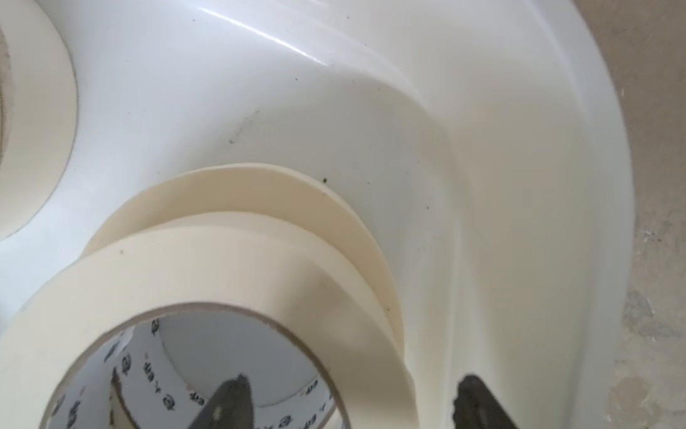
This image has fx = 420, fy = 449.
1. What depth would a depth sensor at the camera report for point 71,248 (cm)?
17.9 centimeters
2. What depth would a depth sensor at the camera report for point 81,314 (cm)?
10.8 centimeters
3. What depth would a depth sensor at the camera report for point 666,146 (cm)?
19.0 centimeters
4. What depth would a depth sensor at the camera report for point 149,33 (cm)?
16.9 centimeters
5. What depth would a depth sensor at the camera report for point 221,147 (cm)?
17.6 centimeters
6. What depth would a depth sensor at the camera report for point 60,148 (cm)?
16.5 centimeters
7. how far point 60,148 from point 81,314
[cm]
8.7 centimeters
8. how far away is point 666,146 from point 71,248
[cm]
26.4 centimeters
